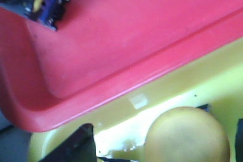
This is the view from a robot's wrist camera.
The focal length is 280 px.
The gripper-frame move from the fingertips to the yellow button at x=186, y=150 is 0.7 cm to the right, 0.6 cm down and 0.3 cm forward.
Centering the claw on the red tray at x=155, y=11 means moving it 1.1 cm to the left and 3.5 cm up.
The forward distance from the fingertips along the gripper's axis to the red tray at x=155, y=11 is 11.7 cm.
